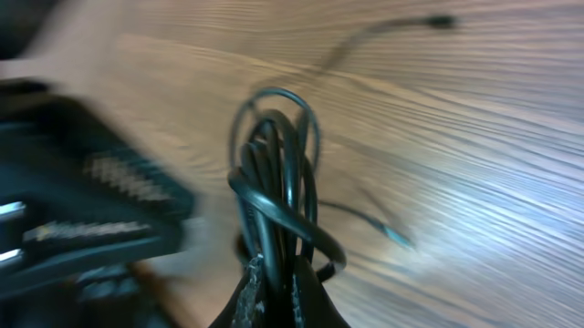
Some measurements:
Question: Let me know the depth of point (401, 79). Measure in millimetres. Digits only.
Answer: 311

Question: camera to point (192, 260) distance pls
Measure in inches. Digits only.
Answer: 15.8

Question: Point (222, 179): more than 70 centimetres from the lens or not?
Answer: No

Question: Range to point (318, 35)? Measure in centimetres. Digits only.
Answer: 39.1

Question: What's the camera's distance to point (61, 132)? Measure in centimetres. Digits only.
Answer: 13.3

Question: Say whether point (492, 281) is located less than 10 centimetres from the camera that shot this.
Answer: No

